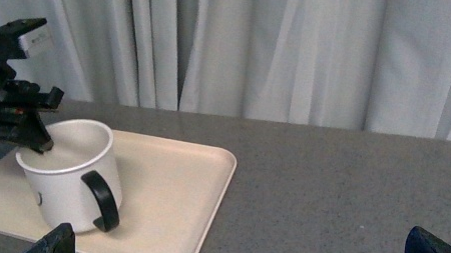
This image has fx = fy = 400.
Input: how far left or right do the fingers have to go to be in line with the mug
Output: Left by 0.133 m
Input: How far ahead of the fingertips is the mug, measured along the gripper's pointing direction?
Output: 0.226 m
